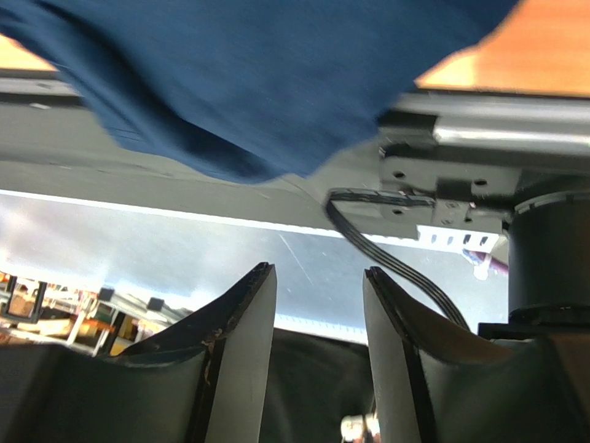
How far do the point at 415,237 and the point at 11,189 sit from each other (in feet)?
1.25

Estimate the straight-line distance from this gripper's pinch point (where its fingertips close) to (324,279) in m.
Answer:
0.28

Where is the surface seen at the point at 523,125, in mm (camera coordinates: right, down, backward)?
(100, -42, -167)

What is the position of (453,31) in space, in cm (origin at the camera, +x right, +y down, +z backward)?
(5.6, -6.7, -13.6)

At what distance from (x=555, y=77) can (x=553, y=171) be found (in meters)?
0.05

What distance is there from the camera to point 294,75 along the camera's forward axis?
0.17 meters

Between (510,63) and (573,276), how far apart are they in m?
0.09

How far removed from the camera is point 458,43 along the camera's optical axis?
13.9 centimetres

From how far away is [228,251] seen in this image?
0.42m

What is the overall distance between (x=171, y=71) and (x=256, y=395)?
0.477 ft

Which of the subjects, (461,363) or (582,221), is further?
(582,221)

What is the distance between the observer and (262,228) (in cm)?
34.1

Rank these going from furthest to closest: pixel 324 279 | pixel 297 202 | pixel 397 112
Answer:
pixel 324 279
pixel 297 202
pixel 397 112

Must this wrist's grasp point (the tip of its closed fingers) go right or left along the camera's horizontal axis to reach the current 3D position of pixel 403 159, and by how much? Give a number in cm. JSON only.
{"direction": "right", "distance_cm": 4.8}

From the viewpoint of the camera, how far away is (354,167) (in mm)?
224

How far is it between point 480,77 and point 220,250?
32.1 cm

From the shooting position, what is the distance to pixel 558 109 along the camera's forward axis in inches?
6.09

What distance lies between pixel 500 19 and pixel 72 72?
183 millimetres

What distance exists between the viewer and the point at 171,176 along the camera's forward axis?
28.9cm

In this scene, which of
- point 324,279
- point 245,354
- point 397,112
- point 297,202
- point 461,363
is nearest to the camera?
point 461,363

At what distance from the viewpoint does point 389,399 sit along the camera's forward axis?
0.274 ft

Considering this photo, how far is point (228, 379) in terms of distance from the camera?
0.08 metres

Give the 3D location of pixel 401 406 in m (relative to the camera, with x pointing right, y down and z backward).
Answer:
(0.020, 0.034, -0.071)

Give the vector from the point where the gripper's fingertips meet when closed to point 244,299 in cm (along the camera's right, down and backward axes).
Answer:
(-2.1, 0.3, 4.8)

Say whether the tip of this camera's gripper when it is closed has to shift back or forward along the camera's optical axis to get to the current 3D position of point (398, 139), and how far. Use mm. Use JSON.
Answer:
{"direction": "forward", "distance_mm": 43}

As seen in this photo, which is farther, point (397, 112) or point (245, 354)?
point (397, 112)

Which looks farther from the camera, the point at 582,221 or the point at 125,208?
the point at 125,208
